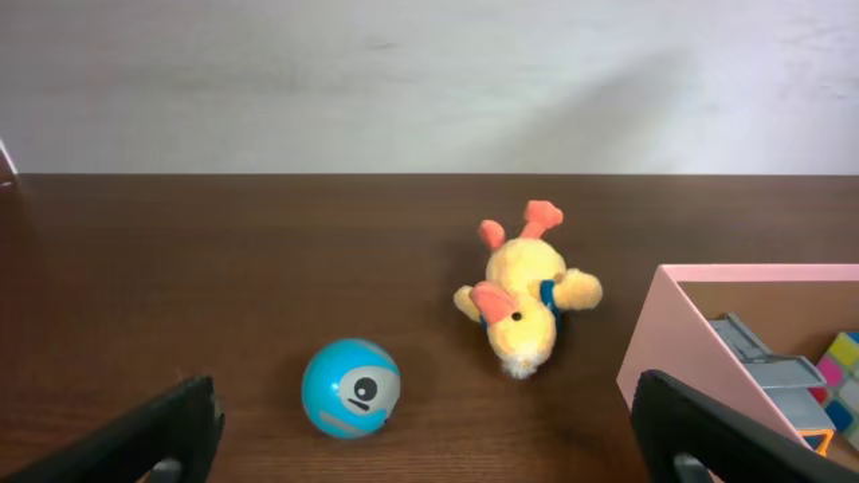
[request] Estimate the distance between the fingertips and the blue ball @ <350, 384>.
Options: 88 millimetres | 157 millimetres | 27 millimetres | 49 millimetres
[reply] 157 millimetres
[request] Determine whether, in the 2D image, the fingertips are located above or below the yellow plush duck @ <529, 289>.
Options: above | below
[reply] below
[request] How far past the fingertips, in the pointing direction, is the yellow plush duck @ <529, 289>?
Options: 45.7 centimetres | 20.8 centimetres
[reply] 20.8 centimetres
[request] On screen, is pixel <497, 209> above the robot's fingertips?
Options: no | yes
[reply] yes
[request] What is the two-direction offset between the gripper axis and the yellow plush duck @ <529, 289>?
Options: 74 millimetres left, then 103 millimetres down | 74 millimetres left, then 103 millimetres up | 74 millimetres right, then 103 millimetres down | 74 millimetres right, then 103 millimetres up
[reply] 74 millimetres right, then 103 millimetres down
